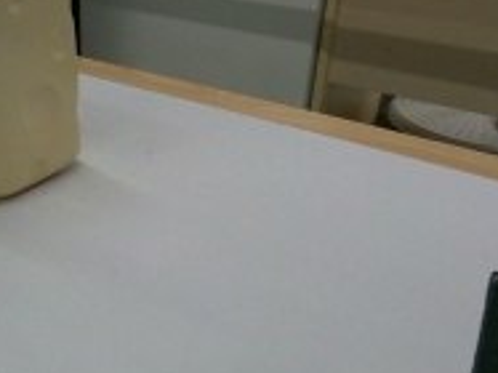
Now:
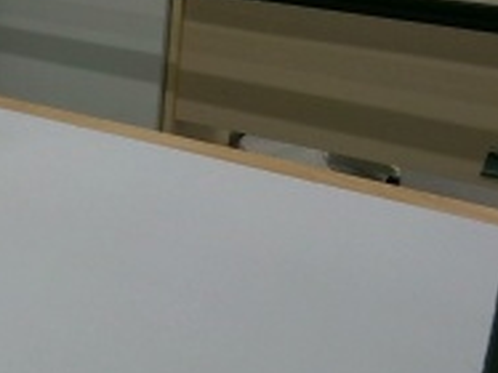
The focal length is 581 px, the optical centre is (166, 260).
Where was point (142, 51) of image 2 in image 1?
[296, 8]
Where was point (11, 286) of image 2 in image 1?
[263, 369]
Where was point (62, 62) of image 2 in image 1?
[208, 22]
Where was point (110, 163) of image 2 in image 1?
[330, 178]
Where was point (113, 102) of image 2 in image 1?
[260, 64]
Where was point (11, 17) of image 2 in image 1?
out of view
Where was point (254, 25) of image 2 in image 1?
out of view
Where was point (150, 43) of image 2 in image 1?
out of view
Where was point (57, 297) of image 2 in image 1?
out of view
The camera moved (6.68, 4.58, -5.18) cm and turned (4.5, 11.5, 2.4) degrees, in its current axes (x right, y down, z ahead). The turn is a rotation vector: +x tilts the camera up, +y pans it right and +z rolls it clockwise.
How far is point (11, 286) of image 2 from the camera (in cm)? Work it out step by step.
Same point in image 1: (263, 369)
Lens distortion: small
Corrected for the turn = (263, 369) rotated by (-4.5, -11.5, -2.4) degrees = (152, 414)
Shift in x = 152 - 11 = 141 px
Pixels from centre = 152 - 166 = -14 px
Depth = (focal length · move right - pixels from centre · move ahead) / shift = (581 · 6.68 - (-14) · (-5.18)) / 141 = (3881.08 - 72.52) / 141 = 3808.56 / 141 = 27.0 cm
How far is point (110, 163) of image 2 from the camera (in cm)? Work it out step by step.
Same point in image 1: (330, 178)
Lens distortion: small
Corrected for the turn = (330, 178) rotated by (-4.5, -11.5, -2.4) degrees = (206, 222)
Shift in x = 206 - 110 = 96 px
Pixels from centre = 206 - 166 = 40 px
Depth = (focal length · move right - pixels from centre · move ahead) / shift = (581 · 6.68 - 40 · (-5.18)) / 96 = (3881.08 - (-207.2)) / 96 = 4088.28 / 96 = 42.6 cm
